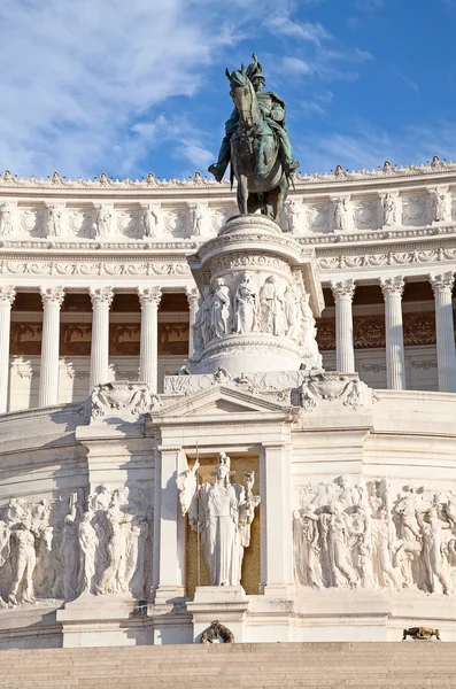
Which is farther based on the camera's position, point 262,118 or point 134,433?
point 262,118

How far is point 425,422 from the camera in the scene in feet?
101

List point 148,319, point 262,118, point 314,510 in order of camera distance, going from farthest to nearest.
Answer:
point 148,319, point 262,118, point 314,510

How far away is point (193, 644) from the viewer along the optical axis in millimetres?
24109

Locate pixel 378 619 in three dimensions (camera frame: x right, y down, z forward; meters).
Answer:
(3.05, 5.58, 28.22)

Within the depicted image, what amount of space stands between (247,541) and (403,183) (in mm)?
40690

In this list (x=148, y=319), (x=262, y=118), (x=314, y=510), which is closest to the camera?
(x=314, y=510)

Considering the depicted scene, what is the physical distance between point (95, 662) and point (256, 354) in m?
13.2

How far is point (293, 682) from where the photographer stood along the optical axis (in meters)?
21.7

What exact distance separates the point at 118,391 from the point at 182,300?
123 ft

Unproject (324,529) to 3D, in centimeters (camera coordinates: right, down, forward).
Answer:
(202, 388, 2908)

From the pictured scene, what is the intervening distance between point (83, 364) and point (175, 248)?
7.21m

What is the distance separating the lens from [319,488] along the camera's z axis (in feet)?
97.6

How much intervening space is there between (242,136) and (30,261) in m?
30.5

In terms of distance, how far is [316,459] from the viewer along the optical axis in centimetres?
3011

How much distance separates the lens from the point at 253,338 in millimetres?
35406

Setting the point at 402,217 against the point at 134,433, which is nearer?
the point at 134,433

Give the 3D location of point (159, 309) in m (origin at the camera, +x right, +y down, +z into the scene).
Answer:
(-3.44, -1.75, 69.44)

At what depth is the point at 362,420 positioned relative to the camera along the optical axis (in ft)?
98.7

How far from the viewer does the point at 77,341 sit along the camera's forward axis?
6925cm

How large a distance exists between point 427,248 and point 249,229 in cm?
2996

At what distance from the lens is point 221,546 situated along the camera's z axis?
28.6 m

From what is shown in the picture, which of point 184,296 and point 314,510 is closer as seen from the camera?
point 314,510
